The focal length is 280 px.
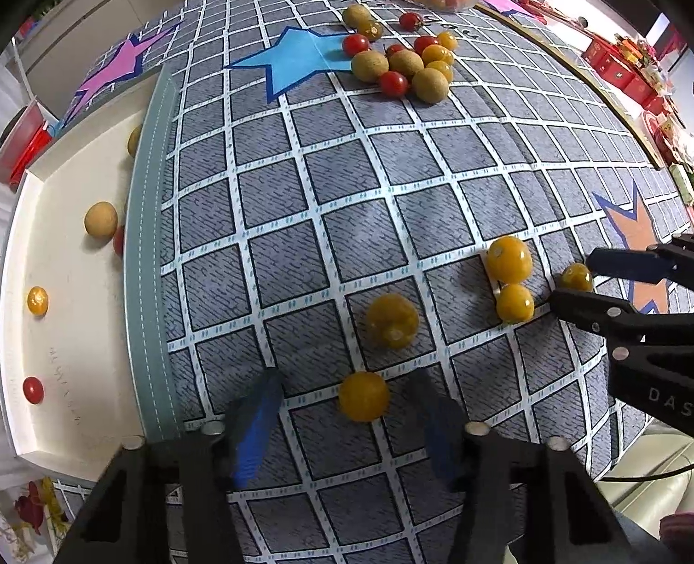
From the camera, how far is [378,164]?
14.7cm

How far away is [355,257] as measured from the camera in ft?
0.441

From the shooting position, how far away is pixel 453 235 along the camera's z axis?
13.7 cm

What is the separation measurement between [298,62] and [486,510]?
270mm

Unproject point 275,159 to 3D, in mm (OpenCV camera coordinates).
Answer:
(-41, -71, 149)

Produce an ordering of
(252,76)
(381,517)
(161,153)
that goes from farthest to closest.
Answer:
(252,76), (161,153), (381,517)

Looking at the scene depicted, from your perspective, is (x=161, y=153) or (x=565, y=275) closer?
(x=565, y=275)

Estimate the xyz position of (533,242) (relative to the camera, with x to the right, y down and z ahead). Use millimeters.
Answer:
(107, -24, 137)

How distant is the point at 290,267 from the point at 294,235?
0.017 m

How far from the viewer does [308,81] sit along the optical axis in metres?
0.167

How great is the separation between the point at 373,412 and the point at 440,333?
0.158ft

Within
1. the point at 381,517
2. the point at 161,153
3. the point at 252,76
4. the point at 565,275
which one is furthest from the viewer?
the point at 252,76

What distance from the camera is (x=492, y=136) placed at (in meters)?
0.155

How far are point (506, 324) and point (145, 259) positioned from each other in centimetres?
18.7

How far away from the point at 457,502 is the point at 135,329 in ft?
0.574

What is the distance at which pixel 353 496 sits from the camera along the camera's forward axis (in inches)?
4.20

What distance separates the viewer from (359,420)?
108 millimetres

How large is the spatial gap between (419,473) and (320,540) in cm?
6.4

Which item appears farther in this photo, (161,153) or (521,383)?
(161,153)

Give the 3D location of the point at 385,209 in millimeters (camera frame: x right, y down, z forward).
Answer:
(20, -37, 141)

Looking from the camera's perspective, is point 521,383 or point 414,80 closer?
point 521,383

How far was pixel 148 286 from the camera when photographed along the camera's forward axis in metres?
0.117

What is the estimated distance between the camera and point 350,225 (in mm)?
138
